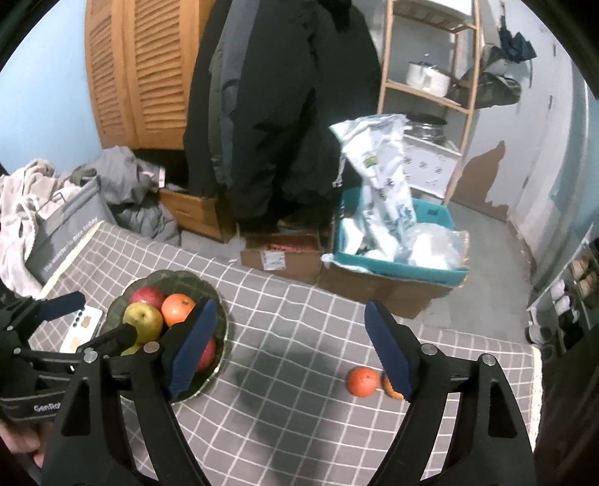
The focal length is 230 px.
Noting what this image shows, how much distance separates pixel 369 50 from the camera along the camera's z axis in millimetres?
533

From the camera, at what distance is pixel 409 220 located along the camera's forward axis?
1.820 ft

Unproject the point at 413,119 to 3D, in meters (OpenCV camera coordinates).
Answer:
(0.434, -0.429, 0.641)

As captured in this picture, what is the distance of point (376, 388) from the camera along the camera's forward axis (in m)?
0.254

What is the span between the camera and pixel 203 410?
0.239m

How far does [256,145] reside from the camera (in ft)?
1.577

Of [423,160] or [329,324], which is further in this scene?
[423,160]

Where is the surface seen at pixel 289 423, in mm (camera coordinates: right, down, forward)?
(-1, 241, 236)

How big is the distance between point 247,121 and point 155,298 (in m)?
0.394

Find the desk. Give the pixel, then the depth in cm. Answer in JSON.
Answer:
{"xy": [292, 411], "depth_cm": 24.9}

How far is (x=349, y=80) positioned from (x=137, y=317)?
639 millimetres

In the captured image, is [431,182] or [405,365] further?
[431,182]

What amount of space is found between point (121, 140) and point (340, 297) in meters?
1.076

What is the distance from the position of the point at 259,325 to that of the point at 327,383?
0.137 m

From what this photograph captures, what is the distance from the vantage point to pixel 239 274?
407mm

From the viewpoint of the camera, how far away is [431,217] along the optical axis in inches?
24.91

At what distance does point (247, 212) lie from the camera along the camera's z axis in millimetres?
607

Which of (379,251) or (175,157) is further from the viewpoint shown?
(175,157)
